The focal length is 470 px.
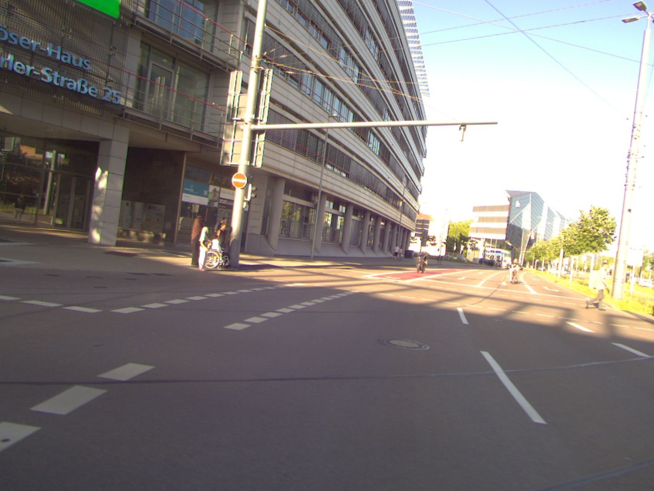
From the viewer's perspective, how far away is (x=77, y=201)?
25142 mm

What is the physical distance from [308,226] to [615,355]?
25.3 meters

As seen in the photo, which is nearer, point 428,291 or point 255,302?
point 255,302

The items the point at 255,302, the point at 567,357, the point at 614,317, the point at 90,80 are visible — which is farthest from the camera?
the point at 90,80

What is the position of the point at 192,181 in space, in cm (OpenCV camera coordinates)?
(-636, -292, 2305)

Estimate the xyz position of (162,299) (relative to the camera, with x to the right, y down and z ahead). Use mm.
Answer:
(-2705, 859, 8062)

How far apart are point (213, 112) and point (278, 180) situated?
18.5ft

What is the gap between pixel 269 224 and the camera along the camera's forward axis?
26.6 metres

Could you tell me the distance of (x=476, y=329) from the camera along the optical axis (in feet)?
29.6

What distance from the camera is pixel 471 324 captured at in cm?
952

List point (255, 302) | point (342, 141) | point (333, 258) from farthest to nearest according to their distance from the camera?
point (342, 141), point (333, 258), point (255, 302)

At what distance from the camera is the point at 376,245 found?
49116mm

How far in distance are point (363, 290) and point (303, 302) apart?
4.46 meters

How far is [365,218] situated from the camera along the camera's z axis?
43.3 m

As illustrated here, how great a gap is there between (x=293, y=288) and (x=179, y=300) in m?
4.48

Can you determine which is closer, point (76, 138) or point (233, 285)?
point (233, 285)

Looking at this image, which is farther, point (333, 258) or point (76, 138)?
point (333, 258)

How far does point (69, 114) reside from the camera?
56.5 ft

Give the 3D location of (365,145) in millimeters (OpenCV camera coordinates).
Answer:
(3116, -7663, 37425)

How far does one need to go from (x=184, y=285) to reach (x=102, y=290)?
86.0 inches

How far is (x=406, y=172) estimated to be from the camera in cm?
6043

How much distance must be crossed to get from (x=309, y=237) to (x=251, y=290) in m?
21.1

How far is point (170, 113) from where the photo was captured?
20.5 metres
